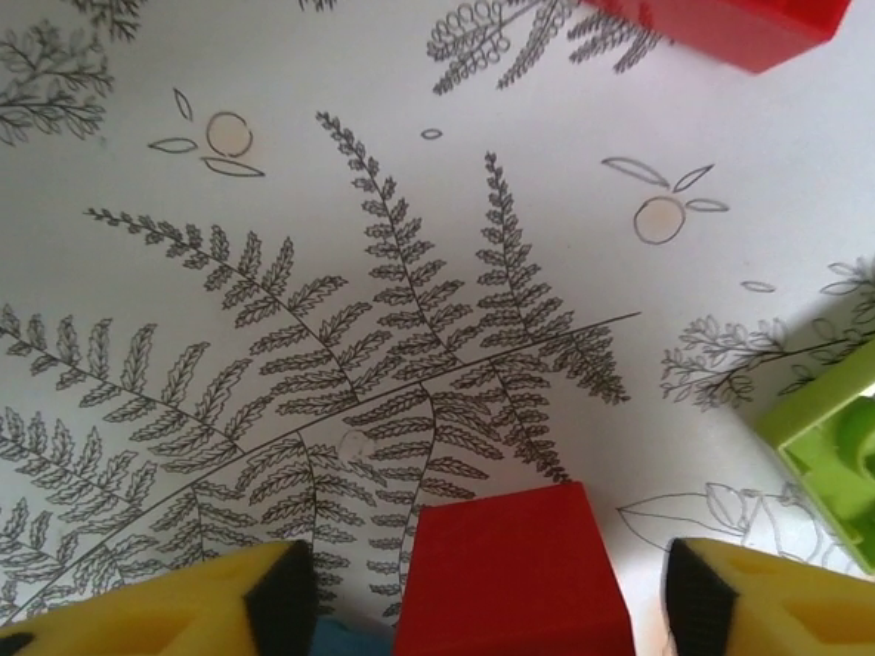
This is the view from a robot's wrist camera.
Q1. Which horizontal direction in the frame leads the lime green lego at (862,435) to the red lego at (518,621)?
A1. left

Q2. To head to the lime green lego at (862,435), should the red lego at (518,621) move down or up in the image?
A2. up

